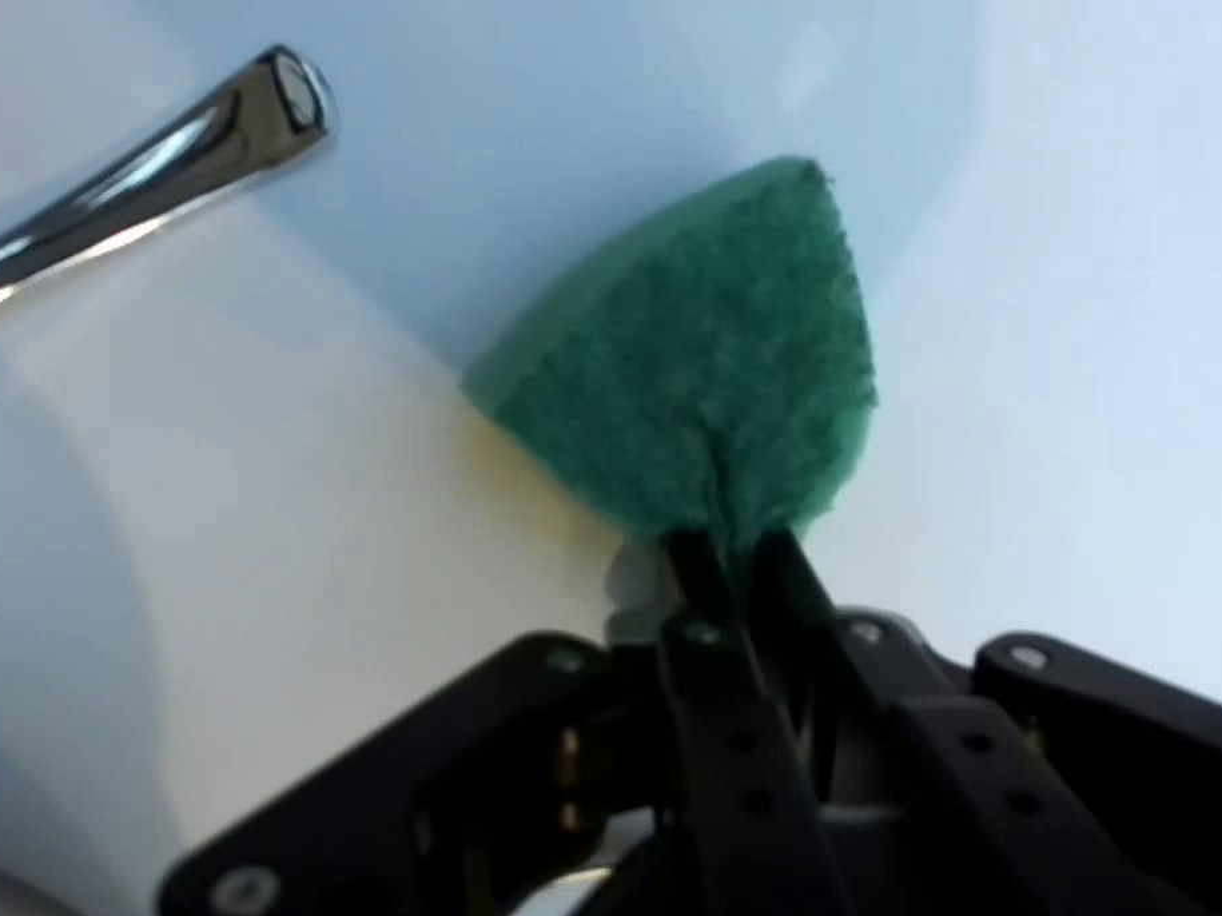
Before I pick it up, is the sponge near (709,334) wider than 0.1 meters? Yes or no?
No.
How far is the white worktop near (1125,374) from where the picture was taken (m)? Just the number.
0.191
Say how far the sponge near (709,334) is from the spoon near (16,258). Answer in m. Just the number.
0.117
